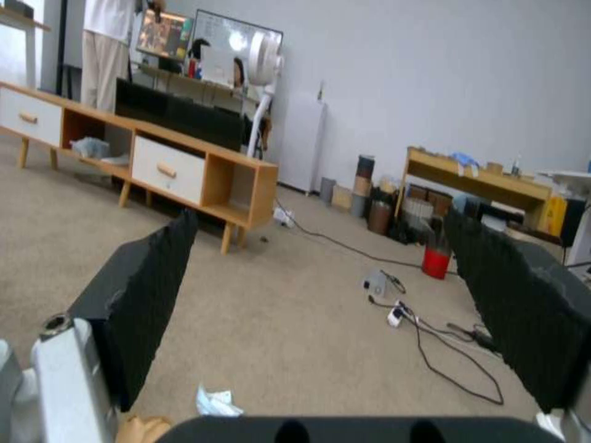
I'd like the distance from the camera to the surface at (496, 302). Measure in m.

0.09 m

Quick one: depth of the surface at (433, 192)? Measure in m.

3.91 m

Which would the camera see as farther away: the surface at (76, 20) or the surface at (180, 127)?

the surface at (76, 20)

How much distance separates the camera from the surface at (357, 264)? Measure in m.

2.05 m

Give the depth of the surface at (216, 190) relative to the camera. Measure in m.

1.68 m

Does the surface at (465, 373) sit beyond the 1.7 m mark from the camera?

nope

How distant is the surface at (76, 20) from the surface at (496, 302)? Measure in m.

4.72 m

